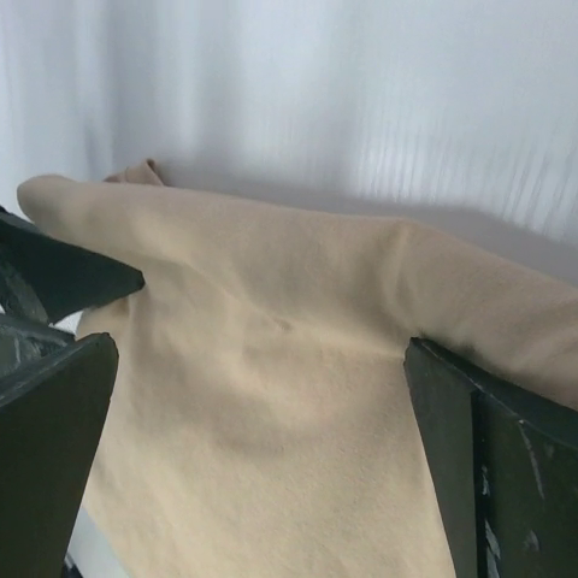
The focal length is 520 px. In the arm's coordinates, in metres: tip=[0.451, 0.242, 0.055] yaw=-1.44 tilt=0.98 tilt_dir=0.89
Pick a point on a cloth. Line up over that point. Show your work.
Cloth: pixel (259, 481)
Going straight down, the gripper lands at: (319, 330)
Gap right in the image ≈ -0.028 m
Gap up in the image ≈ -0.067 m
Image right, in the arm's axes = (cos(yaw), sin(yaw)) = (cos(-1.44), sin(-1.44)) = (0.130, -0.991)
Image up, in the arm's axes = (-sin(yaw), cos(yaw)) = (0.991, 0.130)
Move = gap right × image right + gap up × image up = -0.028 × (0.130, -0.991) + (-0.067) × (0.991, 0.130) = (-0.070, 0.019) m
Goal = tip + move = (0.451, 0.242) + (-0.070, 0.019) = (0.381, 0.261) m
Length of the move = √((-0.070)² + 0.019²) = 0.073 m
Lined up before the move (within 0.02 m)? 0.073 ≥ 0.02, so no
